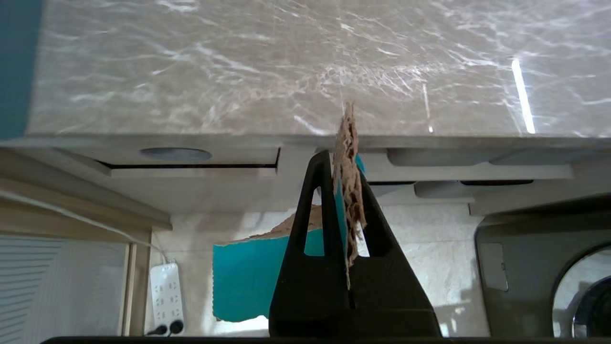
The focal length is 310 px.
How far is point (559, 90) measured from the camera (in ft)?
1.194

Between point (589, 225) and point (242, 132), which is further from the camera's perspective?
point (589, 225)

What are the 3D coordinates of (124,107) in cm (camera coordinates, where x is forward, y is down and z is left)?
(29.2, -6.2, 16.8)

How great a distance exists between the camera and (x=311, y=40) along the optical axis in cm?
34.0

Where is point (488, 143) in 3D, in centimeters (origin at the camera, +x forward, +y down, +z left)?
(35.5, -3.5, -21.1)

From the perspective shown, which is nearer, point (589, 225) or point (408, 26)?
point (408, 26)

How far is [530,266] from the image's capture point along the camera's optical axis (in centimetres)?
94.1

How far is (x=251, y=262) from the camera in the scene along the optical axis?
0.402 feet

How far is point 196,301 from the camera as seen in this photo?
105.4 cm

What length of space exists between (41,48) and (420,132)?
1.243 ft

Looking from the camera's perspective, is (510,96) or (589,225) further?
(589,225)

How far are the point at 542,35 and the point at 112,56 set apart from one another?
491 mm

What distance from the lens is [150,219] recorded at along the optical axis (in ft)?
3.208

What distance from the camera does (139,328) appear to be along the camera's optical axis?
0.983 m

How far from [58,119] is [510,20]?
1.664 feet

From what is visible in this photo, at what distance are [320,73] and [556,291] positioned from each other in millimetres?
952

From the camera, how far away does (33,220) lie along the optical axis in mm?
527

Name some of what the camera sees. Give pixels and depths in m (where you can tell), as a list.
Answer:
- teal sheet [248, 273]: 0.122 m
- counter [305, 72]: 0.328 m
- strip [348, 134]
